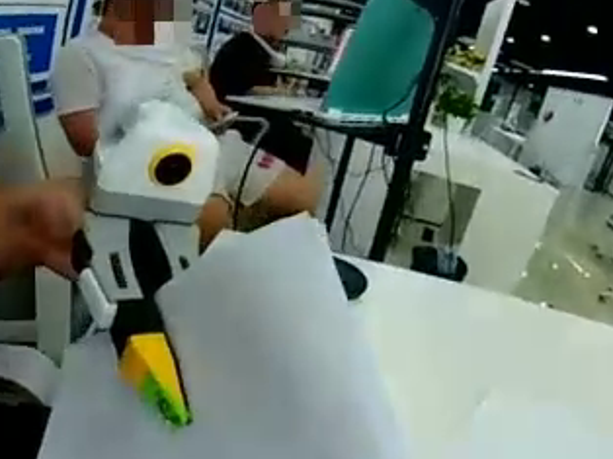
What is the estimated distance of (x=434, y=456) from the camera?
0.249 m

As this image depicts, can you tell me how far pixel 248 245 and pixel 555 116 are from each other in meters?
2.810

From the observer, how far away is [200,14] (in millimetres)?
2734

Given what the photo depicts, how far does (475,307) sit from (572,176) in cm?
201.8

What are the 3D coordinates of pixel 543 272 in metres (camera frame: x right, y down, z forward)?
(1.865, 0.279, 2.864)

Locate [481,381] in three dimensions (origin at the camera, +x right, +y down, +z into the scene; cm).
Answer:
(16.0, 13.7, 33.4)

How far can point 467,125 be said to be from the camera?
2966mm

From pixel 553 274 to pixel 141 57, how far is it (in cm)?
316.4

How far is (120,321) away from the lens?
0.188 meters

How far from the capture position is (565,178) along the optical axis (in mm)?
2043

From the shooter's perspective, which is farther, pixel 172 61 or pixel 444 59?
pixel 172 61

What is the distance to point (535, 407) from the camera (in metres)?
0.310

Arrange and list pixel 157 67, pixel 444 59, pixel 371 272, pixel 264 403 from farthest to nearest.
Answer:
1. pixel 157 67
2. pixel 444 59
3. pixel 371 272
4. pixel 264 403

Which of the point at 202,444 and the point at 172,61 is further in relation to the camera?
the point at 172,61

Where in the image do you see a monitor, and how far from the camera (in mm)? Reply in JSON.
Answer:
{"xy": [383, 49], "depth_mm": 679}

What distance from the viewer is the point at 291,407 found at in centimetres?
15.8

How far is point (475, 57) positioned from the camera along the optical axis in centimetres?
297.6

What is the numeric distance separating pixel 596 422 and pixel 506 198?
5.376 ft
